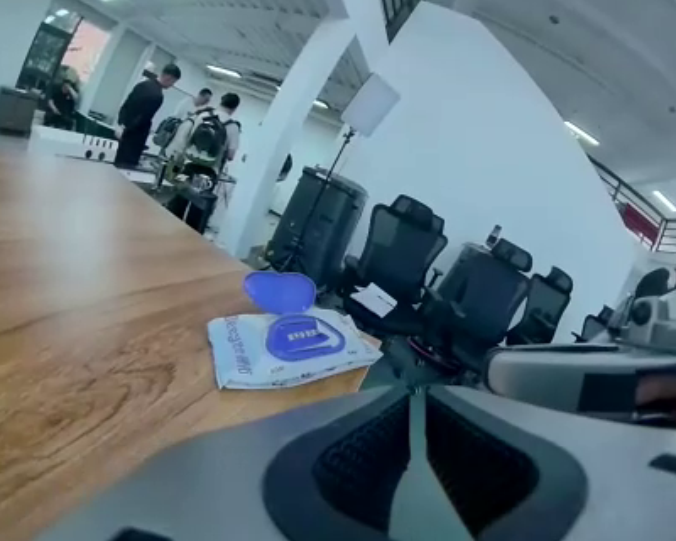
At what distance from the camera does the spot at pixel (283,71) appear? Answer: 4.11 m
At what distance from the camera does the spot at pixel (186,195) appear? Answer: 1.78 m
At what distance from the camera does the pack at (294,345) appear? Answer: 0.32 m
